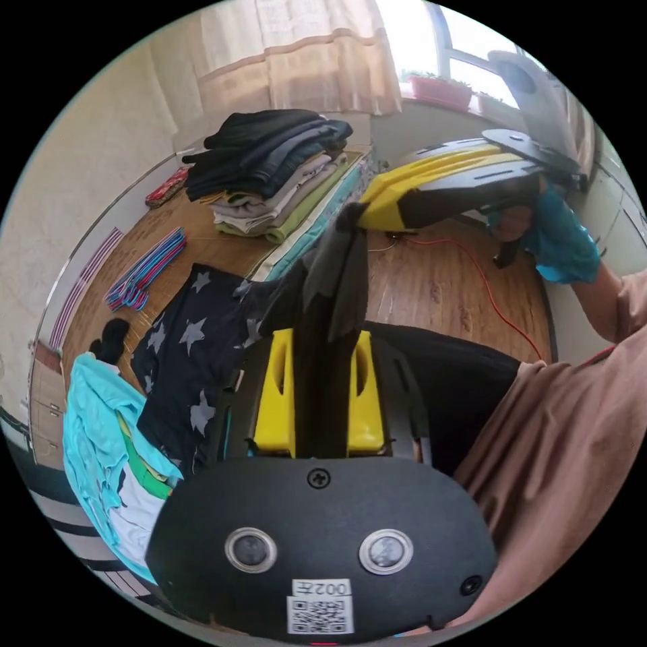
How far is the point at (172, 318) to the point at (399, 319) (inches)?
35.3 in
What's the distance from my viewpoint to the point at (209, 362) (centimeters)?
28.0 cm
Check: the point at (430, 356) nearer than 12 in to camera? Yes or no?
yes
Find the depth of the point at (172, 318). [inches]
14.0 in
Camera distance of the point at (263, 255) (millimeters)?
452 mm
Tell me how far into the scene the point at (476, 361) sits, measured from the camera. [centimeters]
17.8 cm
